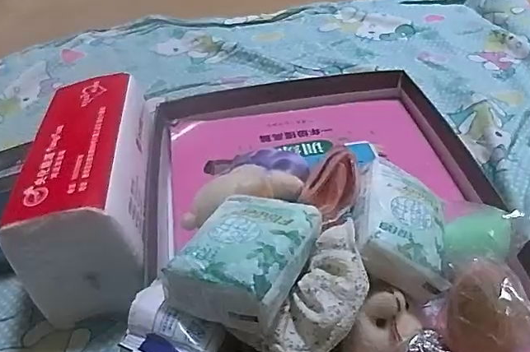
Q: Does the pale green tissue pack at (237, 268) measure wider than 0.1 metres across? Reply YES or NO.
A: NO.
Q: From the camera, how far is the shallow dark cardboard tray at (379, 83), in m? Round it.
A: That's 0.44 metres.
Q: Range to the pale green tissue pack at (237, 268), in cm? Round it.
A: The pale green tissue pack at (237, 268) sits about 22 centimetres away.
